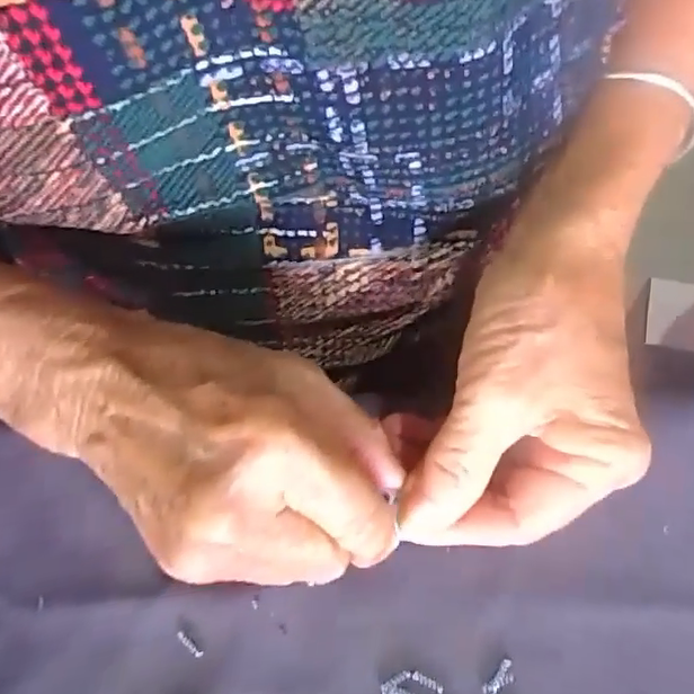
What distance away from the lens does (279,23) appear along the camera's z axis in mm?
185

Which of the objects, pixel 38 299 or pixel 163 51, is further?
pixel 38 299

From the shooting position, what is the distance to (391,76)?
0.195 m

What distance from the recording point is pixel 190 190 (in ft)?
0.754

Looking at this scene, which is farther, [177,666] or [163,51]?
[177,666]

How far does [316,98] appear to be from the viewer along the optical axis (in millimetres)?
204

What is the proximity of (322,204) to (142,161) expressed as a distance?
0.064 metres

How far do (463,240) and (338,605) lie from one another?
14.4cm

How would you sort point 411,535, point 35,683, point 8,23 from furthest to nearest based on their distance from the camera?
point 35,683
point 411,535
point 8,23

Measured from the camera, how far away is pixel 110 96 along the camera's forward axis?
192 millimetres

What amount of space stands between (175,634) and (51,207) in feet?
0.501

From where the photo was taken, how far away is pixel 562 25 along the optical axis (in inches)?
8.17

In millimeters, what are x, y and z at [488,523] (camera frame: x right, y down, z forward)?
(46, 58, 213)

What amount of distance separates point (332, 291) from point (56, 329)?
0.107 m

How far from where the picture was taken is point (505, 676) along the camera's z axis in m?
0.223

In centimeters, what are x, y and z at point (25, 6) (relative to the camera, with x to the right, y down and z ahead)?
(-7.6, -8.1, 16.8)

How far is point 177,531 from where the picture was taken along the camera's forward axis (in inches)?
7.29

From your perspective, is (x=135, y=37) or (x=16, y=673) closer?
(x=135, y=37)

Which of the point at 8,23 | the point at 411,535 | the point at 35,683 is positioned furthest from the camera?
the point at 35,683

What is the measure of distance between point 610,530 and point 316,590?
0.363 feet

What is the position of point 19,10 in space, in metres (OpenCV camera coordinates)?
(-0.078, -0.080, 0.169)

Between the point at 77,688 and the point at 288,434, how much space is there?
13.8 cm

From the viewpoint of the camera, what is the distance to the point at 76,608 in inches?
9.91
